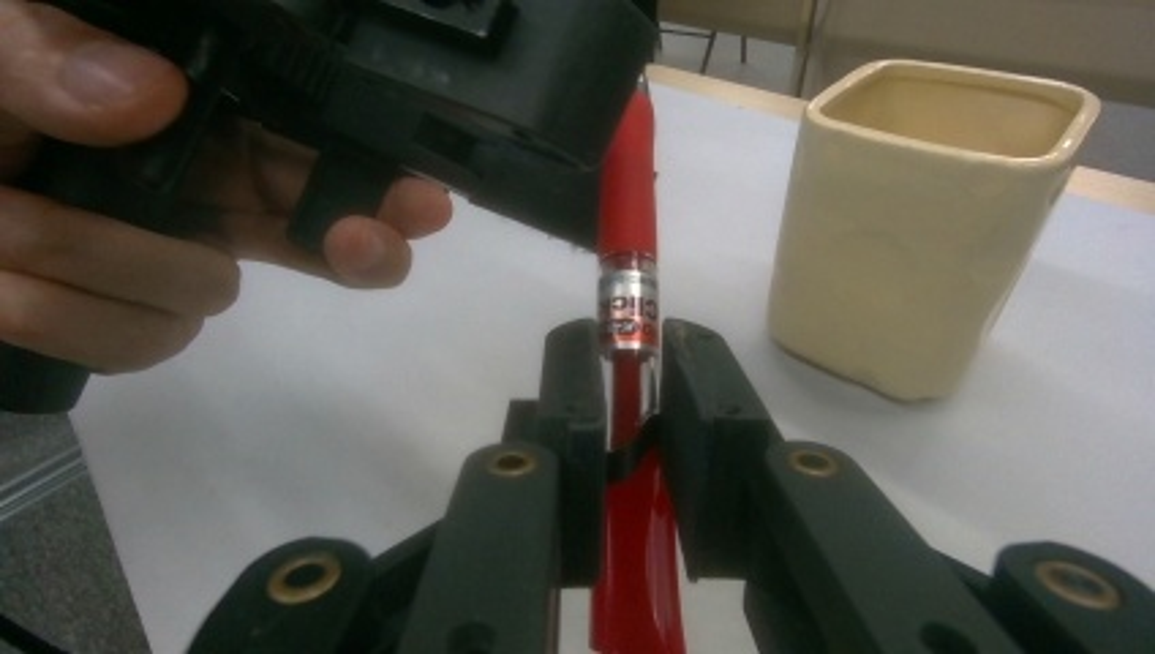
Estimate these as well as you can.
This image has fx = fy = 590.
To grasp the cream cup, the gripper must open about eight centimetres.
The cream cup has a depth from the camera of twenty centimetres.
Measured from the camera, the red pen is ten centimetres away.
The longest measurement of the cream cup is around thirteen centimetres.
